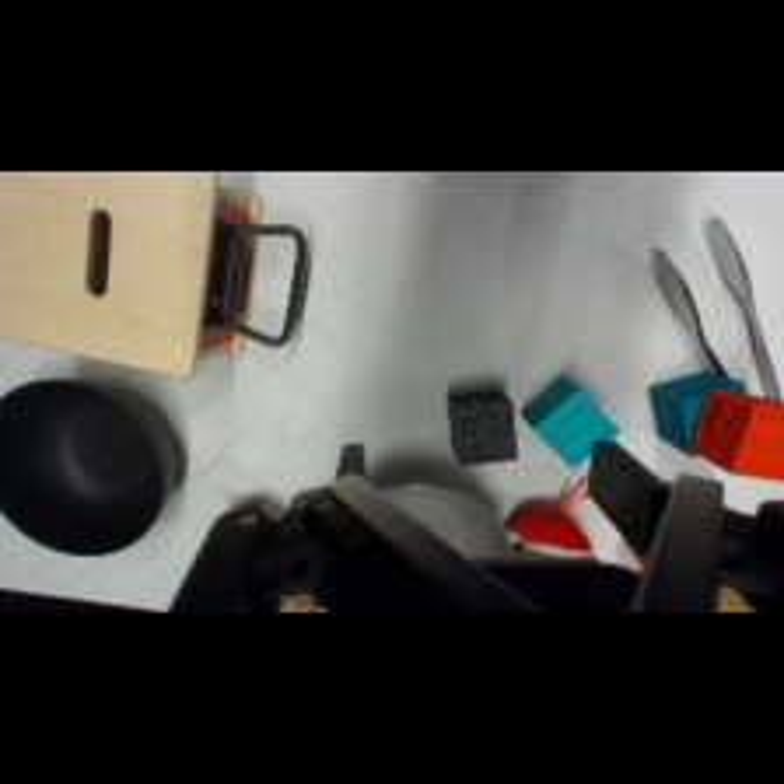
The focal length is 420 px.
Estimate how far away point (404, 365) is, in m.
0.426
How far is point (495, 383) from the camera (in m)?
0.426
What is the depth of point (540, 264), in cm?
40.0
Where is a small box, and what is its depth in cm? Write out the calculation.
Position in the image: (565, 418)
Edges: (548, 443), (590, 401)
Apparent span = √((590 - 548)² + (443 - 401)²) = 59 px
Physical span ≈ 5.2 cm
Depth = focal length × physical span / apparent span = 420 × 5.2 / 59 = 37.0 cm
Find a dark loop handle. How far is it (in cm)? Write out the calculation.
Position in the image: (236, 250)
Edges: (224, 279), (304, 288)
Apparent span = √((304 - 224)² + (288 - 279)²) = 81 px
Physical span ≈ 6.6 cm
Depth = focal length × physical span / apparent span = 420 × 6.6 / 81 = 34.2 cm
